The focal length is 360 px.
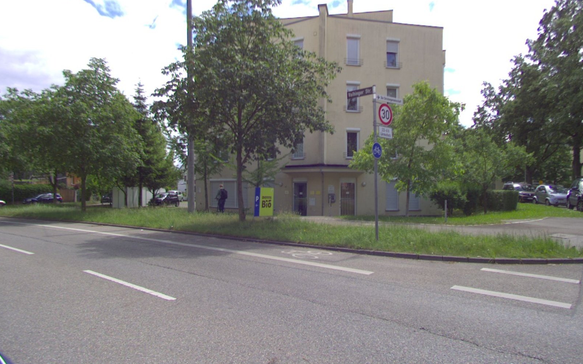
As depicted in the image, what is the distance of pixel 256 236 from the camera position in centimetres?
1138

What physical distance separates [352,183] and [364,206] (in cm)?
159

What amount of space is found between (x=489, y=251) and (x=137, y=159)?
21099 millimetres

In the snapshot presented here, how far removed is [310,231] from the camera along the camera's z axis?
11597 millimetres

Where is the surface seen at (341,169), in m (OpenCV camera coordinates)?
(2.95, -0.71, 21.31)

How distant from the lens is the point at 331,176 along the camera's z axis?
22622 millimetres

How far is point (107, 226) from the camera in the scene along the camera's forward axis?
16.8 m

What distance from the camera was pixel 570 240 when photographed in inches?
384

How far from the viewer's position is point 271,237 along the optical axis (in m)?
10.9

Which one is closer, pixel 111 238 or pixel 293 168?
pixel 111 238

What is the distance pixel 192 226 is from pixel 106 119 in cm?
1181

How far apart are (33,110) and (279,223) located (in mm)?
16452

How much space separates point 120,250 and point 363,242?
6435mm

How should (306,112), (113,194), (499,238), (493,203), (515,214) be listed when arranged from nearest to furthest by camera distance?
(499,238) → (306,112) → (515,214) → (493,203) → (113,194)

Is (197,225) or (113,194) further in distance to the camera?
(113,194)

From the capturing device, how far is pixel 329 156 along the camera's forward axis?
2261cm

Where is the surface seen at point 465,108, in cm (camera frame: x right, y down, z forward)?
(771, -318, 1612)

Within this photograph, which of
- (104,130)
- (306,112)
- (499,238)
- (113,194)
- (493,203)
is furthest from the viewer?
(113,194)

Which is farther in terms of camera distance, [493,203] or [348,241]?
[493,203]

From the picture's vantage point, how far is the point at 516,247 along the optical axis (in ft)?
27.2

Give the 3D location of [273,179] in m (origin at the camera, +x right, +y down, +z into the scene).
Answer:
(-0.94, -0.12, 19.91)

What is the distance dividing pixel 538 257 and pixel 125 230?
14.4 metres

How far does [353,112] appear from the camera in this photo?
2302 centimetres
